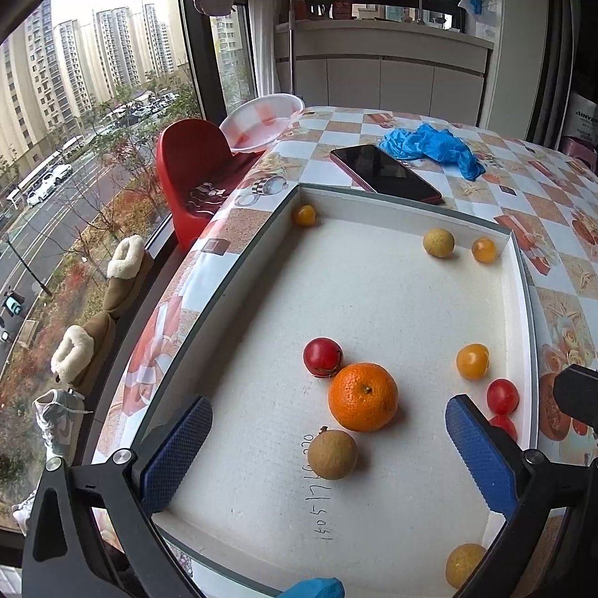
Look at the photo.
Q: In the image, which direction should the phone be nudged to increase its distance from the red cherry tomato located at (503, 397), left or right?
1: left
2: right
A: 1: left
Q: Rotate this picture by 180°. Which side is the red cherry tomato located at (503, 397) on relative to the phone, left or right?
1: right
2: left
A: 2: left
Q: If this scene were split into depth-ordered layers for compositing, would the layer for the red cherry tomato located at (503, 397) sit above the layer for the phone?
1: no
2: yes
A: 2: yes
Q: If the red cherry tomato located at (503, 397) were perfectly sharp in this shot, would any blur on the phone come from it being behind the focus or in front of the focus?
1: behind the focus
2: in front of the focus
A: 1: behind the focus
